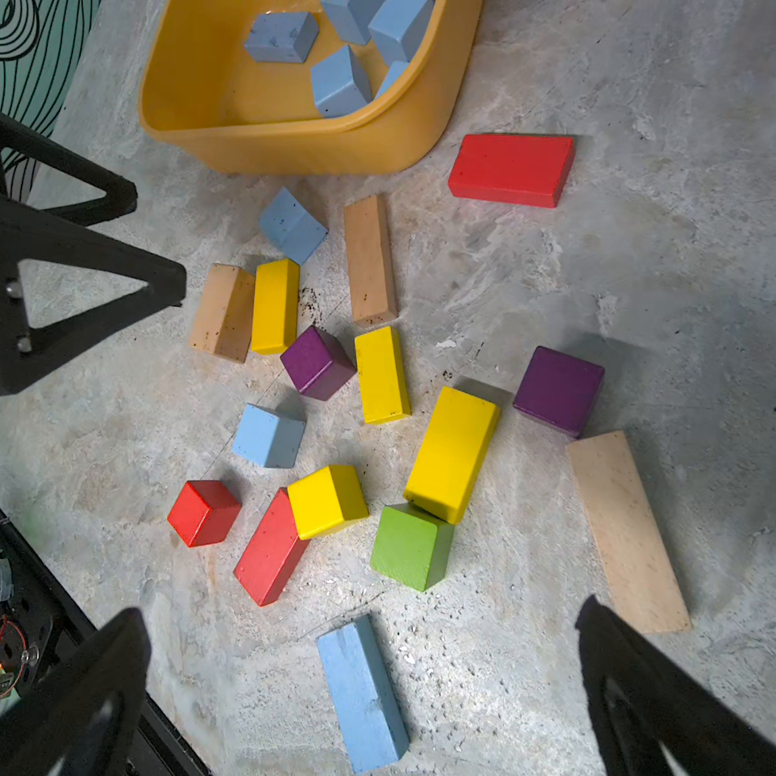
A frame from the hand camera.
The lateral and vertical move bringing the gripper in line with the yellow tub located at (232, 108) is 105 mm to the left and 117 mm up.
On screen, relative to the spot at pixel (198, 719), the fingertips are higher.
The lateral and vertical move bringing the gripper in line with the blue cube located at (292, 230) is 41 mm to the left and 44 mm up.
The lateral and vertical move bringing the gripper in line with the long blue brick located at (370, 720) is 8 mm to the right and 153 mm down.
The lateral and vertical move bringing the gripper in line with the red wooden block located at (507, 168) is 82 mm to the right and 79 mm up.
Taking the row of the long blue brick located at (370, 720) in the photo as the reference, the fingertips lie above it.
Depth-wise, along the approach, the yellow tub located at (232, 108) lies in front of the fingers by 362 mm.
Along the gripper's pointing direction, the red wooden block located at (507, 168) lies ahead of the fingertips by 198 mm.
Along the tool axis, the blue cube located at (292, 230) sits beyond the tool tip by 233 mm.
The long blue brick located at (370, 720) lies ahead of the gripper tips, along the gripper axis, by 64 mm.
